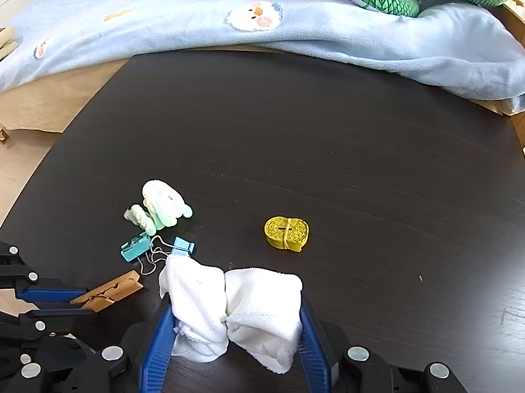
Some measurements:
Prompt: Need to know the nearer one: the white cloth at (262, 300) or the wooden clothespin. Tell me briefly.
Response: That's the white cloth.

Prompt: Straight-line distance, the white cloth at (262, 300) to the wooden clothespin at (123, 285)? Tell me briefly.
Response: ~128mm

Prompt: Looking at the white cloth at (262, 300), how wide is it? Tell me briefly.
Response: That'd be about 27mm.

